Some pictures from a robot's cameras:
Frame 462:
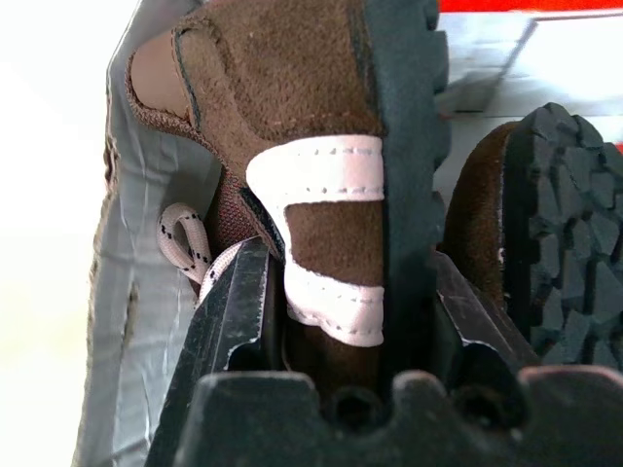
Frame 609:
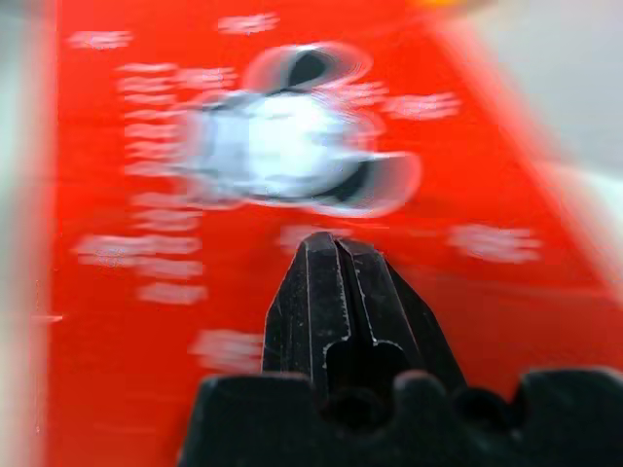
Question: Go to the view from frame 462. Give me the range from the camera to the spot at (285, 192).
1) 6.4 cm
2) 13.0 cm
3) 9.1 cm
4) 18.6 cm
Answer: 1

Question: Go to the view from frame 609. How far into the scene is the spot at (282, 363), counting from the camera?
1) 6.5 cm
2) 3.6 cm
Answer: 1

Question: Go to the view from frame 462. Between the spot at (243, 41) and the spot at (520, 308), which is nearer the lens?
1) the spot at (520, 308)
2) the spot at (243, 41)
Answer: 2

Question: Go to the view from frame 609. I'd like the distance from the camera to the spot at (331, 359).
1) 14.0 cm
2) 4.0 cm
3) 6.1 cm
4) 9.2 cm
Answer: 3

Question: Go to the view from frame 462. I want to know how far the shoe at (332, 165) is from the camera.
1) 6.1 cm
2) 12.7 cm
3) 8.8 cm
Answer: 1

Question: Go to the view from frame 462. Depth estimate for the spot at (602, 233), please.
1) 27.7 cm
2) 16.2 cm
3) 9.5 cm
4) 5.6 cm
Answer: 3

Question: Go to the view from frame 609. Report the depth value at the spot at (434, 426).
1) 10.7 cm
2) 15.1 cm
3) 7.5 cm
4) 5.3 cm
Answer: 4

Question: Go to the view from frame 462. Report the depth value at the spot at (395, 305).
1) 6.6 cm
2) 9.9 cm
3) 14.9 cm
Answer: 1

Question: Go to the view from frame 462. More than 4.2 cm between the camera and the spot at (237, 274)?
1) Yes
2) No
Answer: 1

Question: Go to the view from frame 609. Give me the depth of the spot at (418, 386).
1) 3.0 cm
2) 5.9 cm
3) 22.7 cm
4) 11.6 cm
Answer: 2

